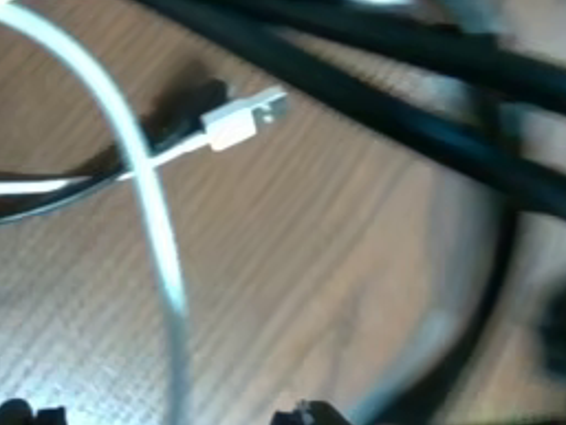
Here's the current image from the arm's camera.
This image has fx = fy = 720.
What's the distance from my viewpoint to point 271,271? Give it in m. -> Looks like 0.26 m.
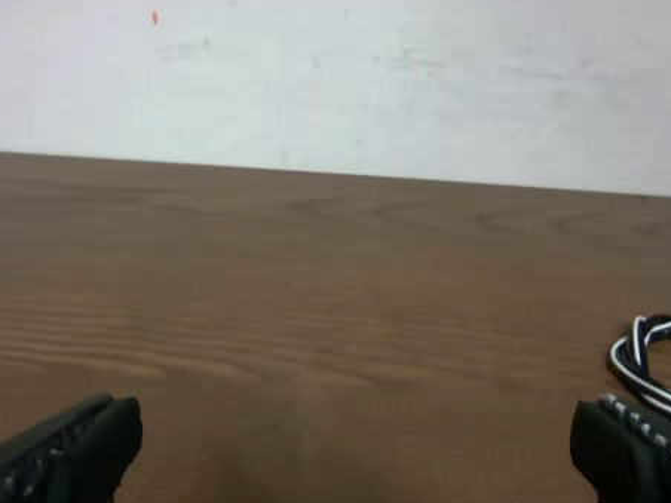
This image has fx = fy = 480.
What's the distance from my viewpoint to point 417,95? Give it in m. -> Looks like 0.57 m.
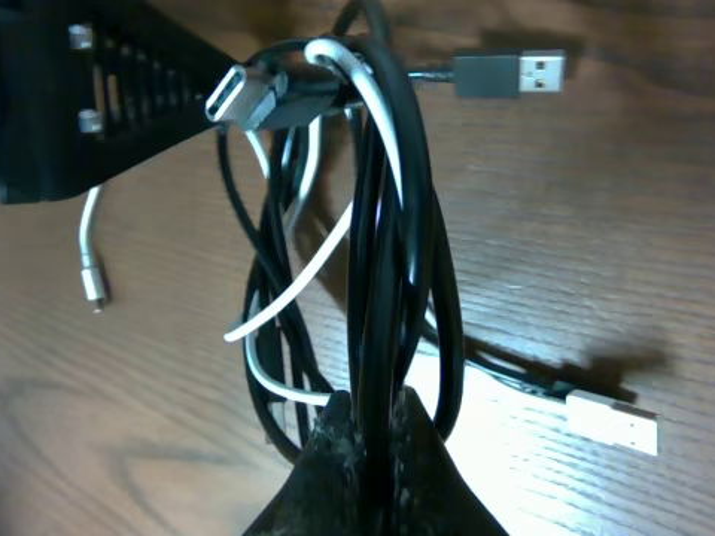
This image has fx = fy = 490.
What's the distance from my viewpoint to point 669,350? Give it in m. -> Looks like 0.16 m.
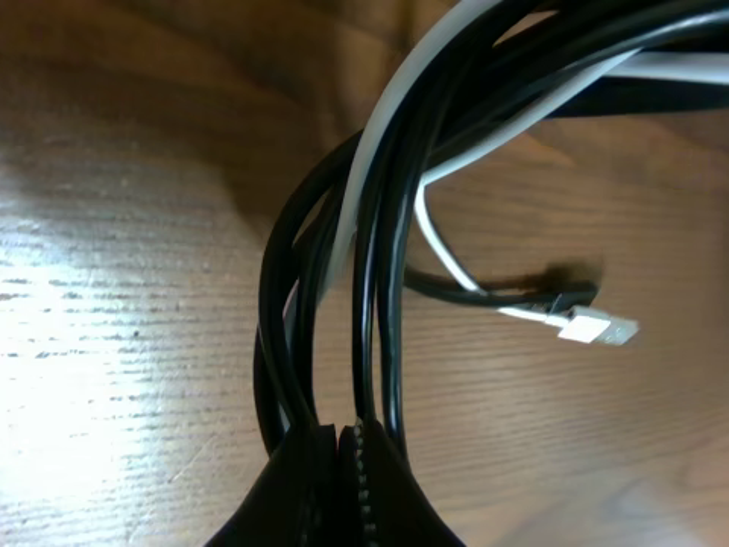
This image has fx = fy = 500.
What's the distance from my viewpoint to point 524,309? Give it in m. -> Looks like 0.19 m.
